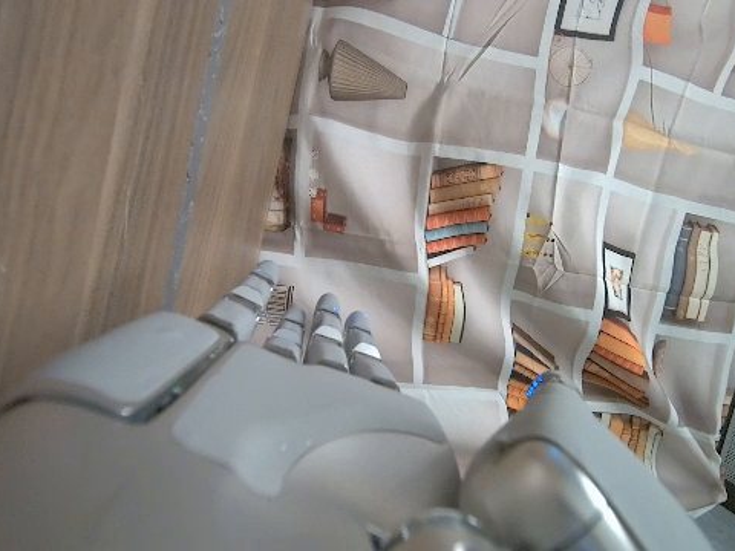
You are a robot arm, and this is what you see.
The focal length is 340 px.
How far does point (x=677, y=51) sit from point (x=544, y=265)? Report lengths in cm. Format: JSON
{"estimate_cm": 37.1}
Need depth of point (x=544, y=265) from the camera. Report lengths in cm. Format: JSON
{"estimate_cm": 53.4}
What distance separates point (x=71, y=190) from the camera? Report lengths in cm. Format: JSON
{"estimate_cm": 14.9}
Give the depth of point (x=677, y=51) relative to the camera. Report lengths in cm. Format: JSON
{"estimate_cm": 54.6}
Work out how far point (x=484, y=299) is from the camera's viewpoint. Report lengths in cm. Format: JSON
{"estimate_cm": 56.5}
